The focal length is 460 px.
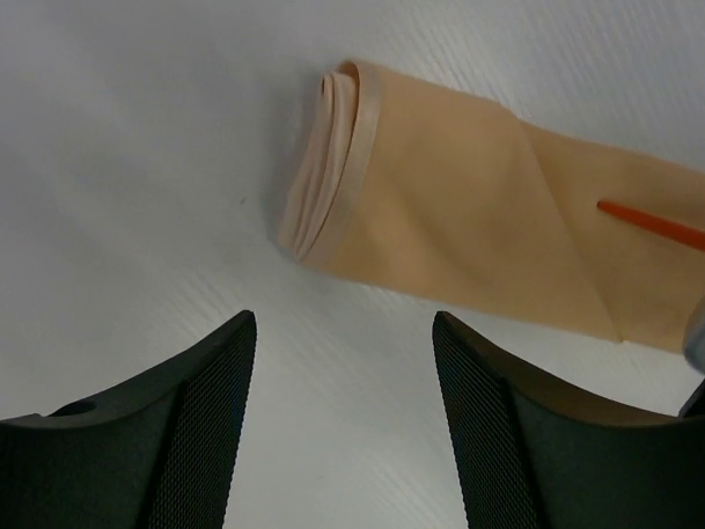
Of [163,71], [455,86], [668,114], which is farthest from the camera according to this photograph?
[668,114]

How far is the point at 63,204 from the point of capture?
0.18 m

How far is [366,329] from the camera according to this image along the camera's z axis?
22.4 centimetres

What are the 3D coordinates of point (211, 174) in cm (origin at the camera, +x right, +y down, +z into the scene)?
(-5.9, -3.8, 19.1)

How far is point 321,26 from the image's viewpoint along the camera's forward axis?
0.18 meters

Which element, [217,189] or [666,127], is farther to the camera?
[666,127]

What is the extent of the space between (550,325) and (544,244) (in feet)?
0.15

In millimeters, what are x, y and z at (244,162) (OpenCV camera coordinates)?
(-45, -43, 192)

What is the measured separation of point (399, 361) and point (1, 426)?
20.1 cm

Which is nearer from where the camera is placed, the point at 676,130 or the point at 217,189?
the point at 217,189

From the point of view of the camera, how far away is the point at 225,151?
7.46 inches

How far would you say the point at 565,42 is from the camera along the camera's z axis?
200 mm

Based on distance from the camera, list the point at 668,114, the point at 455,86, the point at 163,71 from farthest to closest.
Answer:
the point at 668,114 → the point at 455,86 → the point at 163,71

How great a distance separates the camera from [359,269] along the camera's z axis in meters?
0.20

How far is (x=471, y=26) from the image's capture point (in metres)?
0.19

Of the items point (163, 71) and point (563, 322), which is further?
point (563, 322)

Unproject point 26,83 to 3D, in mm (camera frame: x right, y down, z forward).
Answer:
(-123, -68, 171)

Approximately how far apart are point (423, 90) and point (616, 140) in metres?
0.10

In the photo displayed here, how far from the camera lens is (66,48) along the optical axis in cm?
17.0

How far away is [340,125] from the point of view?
0.573ft

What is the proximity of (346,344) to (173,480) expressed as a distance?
0.478ft

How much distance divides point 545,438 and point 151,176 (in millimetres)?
175

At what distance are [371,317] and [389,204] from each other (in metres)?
0.06
